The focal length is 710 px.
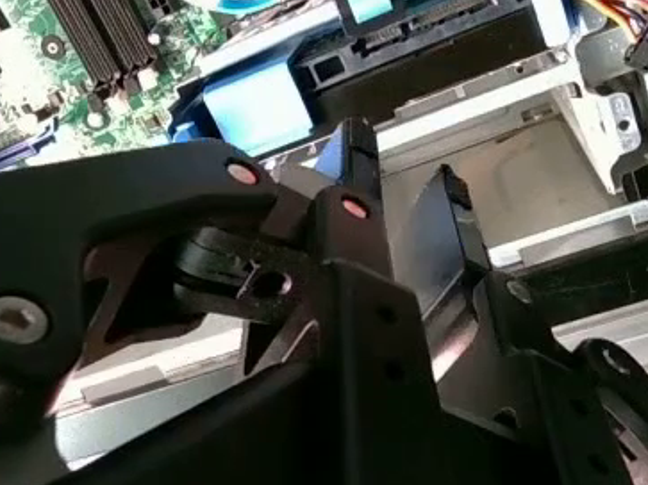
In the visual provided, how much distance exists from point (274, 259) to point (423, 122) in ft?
0.34

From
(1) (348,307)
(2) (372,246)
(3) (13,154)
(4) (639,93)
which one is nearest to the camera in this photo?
(1) (348,307)

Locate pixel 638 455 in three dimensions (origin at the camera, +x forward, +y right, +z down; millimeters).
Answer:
(108, 49, 33)

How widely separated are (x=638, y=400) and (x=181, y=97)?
0.15m

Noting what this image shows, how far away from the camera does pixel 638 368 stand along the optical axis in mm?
121

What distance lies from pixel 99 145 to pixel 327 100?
0.660ft

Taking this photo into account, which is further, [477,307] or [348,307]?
[477,307]

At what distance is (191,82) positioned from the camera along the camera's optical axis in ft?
0.69

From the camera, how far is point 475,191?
0.29 m

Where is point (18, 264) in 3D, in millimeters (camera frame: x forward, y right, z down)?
(77, -33, 2)

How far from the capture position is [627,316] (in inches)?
15.50

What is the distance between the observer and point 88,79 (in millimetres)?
347

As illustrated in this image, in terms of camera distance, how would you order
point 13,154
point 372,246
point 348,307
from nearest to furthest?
point 348,307
point 372,246
point 13,154

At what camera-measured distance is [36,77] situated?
351mm

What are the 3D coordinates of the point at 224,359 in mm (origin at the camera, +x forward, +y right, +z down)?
(224, -31, 37)

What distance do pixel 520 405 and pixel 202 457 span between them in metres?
0.05

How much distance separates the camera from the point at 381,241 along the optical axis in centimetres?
11.9

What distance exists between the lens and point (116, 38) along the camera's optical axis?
1.081 ft

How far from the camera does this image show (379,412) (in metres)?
0.08

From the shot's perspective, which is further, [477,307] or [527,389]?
[477,307]

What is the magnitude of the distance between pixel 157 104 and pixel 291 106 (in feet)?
0.56

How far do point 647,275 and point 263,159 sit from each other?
0.369 feet
